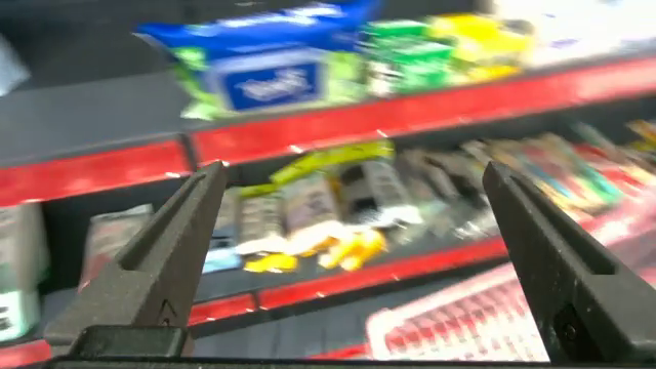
The segment joining the surface at (96,23) and the surface at (296,82) has a length of 406mm.
Comparing the surface at (21,295) with the surface at (96,23), the nearer to the camera is the surface at (96,23).
When the surface at (103,227) and the surface at (31,58) are compared by distance to the camera, the closer is the surface at (31,58).
